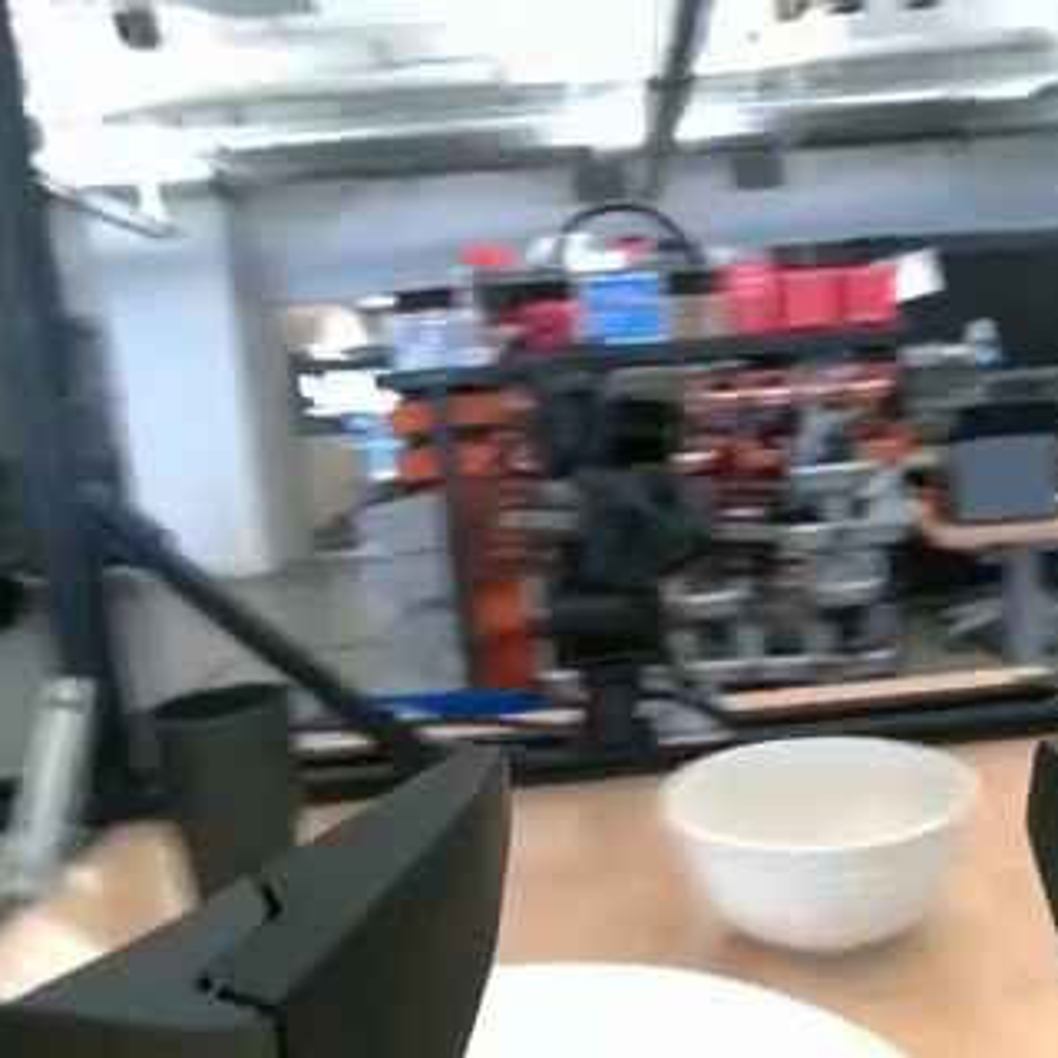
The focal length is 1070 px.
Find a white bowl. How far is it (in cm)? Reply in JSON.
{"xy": [814, 821], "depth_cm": 58.2}
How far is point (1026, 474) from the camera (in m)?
2.356
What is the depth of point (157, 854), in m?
0.696
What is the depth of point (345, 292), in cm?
498.8
